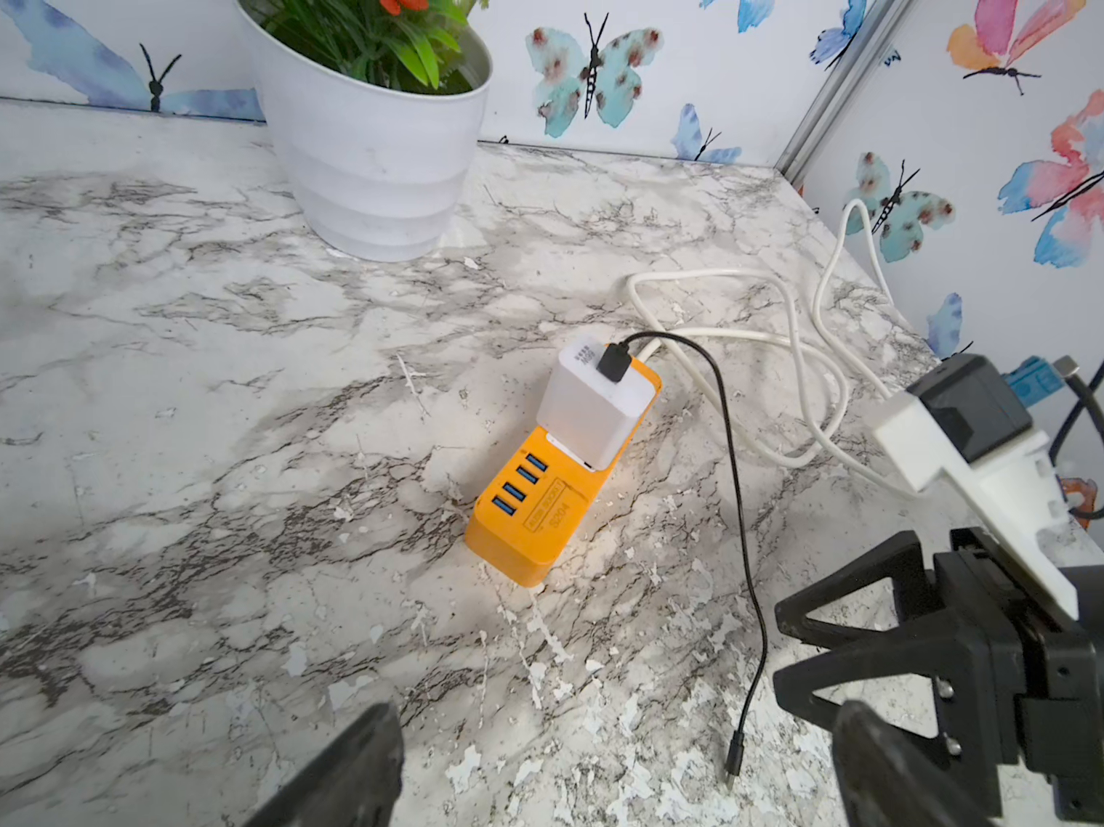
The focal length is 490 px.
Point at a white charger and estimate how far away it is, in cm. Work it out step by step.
Pixel: (590, 412)
Edges: (550, 375), (634, 429)
Span in the image = √((634 - 550)² + (429 - 375)²) = 100 px
Physical span ≈ 5.1 cm
Depth = focal length · physical span / span in the image = 490 · 5.1 / 100 = 25.0 cm
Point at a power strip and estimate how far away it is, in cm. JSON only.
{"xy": [521, 520], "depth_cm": 24.7}
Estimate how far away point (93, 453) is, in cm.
21.9
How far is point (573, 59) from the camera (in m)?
0.470
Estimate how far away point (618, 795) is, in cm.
22.9
